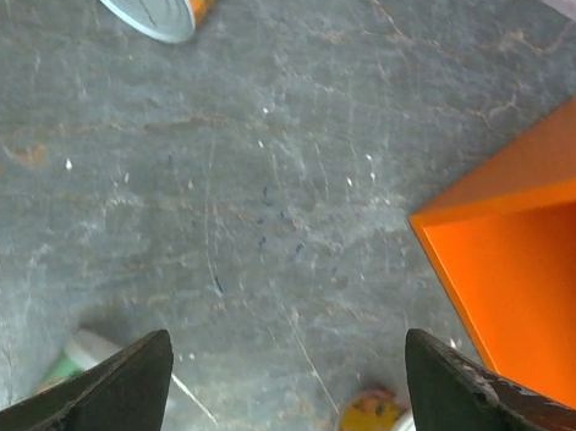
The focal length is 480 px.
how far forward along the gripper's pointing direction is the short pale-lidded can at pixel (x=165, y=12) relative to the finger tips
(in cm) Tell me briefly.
Close to 20.8 centimeters.
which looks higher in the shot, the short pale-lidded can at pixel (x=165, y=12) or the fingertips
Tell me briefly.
In the shot, the short pale-lidded can at pixel (x=165, y=12) appears higher than the fingertips.
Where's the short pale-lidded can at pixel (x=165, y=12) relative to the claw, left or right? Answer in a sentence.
I'm going with left.
